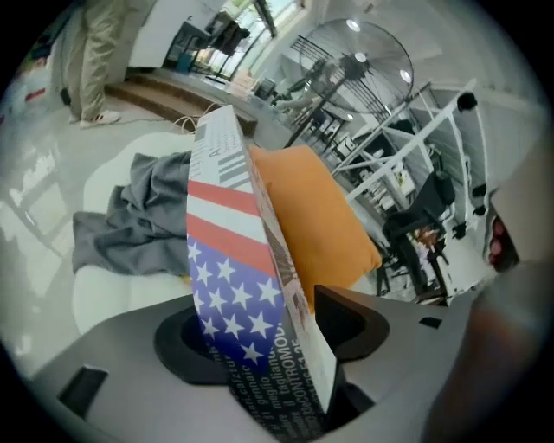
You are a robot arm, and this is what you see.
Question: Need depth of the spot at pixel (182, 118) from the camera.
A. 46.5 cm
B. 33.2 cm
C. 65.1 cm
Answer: C

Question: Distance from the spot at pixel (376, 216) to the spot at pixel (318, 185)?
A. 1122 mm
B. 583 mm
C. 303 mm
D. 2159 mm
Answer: D

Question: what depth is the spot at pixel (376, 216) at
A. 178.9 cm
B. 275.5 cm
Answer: A

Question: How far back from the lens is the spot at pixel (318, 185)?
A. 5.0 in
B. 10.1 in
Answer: B

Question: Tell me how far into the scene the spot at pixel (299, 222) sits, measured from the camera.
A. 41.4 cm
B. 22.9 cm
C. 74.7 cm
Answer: B

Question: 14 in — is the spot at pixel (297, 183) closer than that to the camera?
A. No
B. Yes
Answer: B

